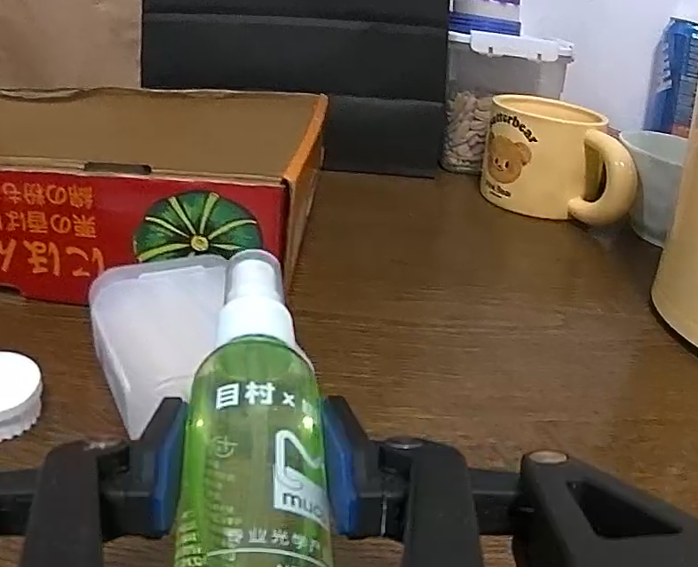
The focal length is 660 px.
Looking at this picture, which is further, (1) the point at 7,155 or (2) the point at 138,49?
(2) the point at 138,49

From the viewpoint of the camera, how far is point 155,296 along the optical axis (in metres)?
0.242

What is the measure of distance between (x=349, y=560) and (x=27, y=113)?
1.523 feet

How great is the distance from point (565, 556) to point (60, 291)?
0.290 metres

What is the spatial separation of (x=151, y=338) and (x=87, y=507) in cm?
15.4

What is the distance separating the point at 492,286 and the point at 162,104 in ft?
0.947

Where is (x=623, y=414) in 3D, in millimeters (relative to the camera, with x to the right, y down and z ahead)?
(122, 58, 270)

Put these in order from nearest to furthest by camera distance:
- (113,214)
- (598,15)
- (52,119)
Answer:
(113,214), (52,119), (598,15)

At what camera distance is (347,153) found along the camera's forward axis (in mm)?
550

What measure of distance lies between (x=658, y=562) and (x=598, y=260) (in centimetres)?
38.6

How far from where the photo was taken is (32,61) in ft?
1.824

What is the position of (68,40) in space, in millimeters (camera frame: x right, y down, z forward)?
(-257, -228, 545)

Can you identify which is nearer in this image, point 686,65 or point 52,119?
point 52,119

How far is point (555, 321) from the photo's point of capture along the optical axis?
0.343 meters

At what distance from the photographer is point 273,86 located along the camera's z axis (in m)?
0.528

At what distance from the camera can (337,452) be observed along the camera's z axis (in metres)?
0.114

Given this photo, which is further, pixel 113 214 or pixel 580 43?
pixel 580 43

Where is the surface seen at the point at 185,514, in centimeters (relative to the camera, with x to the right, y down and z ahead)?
(-2.9, 4.3, 11.5)

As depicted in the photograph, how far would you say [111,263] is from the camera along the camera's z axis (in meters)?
0.296

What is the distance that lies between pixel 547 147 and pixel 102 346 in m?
0.356

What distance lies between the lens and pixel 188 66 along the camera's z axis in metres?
0.520

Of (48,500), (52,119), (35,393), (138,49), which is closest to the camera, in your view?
(48,500)

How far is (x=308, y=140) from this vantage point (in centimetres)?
34.4
